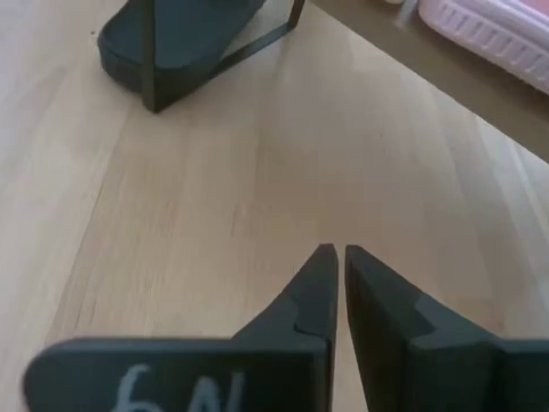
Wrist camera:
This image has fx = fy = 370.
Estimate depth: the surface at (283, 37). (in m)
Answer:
0.378 meters
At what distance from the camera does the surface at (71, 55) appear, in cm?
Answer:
28.7 centimeters
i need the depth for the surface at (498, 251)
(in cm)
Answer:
29.5 centimeters
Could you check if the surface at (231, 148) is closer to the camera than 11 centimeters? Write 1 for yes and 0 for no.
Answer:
0
